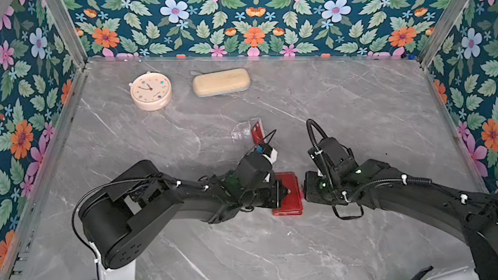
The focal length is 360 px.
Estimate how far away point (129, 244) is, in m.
0.48
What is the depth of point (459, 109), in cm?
109.6
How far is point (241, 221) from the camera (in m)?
0.89
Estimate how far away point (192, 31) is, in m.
1.19
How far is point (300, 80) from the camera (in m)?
1.18
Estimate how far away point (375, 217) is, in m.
0.90
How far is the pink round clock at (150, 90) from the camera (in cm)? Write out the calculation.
Actual size ≈ 13.8 cm
Opposite edges: (129, 90), (172, 90)
Apparent size = 172 − 129 = 43 px
Distance from the camera = focal length × actual size / apparent size = 360 × 13.8 / 43 = 115.5 cm
